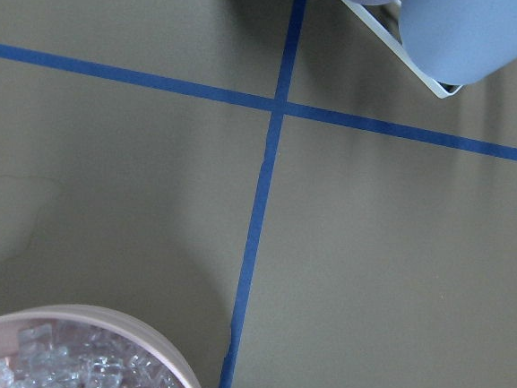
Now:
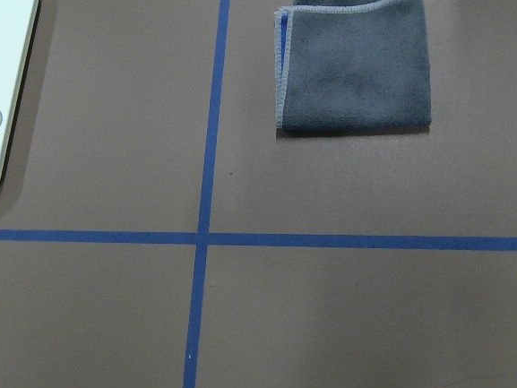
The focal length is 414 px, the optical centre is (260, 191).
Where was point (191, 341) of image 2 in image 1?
out of view
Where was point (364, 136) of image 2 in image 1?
out of view
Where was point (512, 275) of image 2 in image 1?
[62, 92]
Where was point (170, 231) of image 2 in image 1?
out of view
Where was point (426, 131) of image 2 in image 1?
out of view
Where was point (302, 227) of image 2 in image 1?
out of view
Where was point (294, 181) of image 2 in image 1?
out of view
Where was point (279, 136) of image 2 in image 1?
out of view
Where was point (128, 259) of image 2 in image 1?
out of view
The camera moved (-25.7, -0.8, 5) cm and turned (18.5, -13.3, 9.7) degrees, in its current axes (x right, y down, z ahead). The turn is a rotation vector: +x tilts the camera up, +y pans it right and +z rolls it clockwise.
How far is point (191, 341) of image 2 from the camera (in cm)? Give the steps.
Match in image 1: out of view, so can't triangulate
Estimated depth ≈ 32.8 cm
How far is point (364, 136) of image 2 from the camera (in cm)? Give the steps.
Match in image 1: out of view, so can't triangulate
Estimated depth ≈ 34.5 cm
